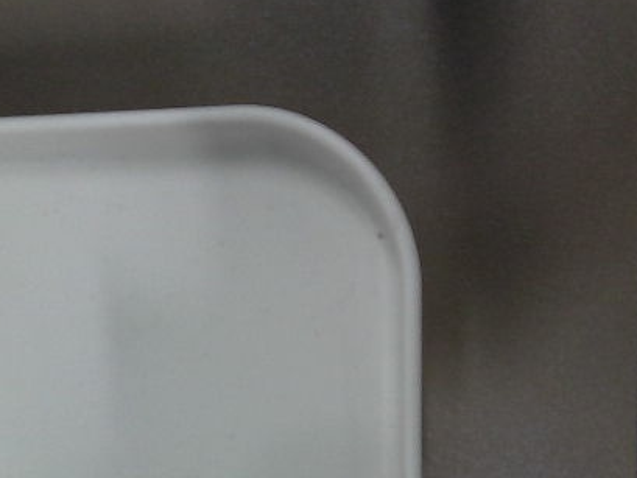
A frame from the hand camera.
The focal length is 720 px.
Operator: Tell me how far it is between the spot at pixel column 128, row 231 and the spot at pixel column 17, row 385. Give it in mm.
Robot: Somewhere around 54 millimeters.
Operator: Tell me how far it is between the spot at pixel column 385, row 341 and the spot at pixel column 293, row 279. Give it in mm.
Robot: Somewhere around 30 millimeters.
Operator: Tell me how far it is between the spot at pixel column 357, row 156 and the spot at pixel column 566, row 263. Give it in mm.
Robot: Somewhere around 62 millimeters.
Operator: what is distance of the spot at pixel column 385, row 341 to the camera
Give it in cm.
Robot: The camera is 19.1 centimeters from the spot at pixel column 385, row 341.
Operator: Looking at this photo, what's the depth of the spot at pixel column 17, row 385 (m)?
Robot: It's roughly 0.202 meters from the lens.
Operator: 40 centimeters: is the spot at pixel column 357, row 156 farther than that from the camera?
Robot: No.
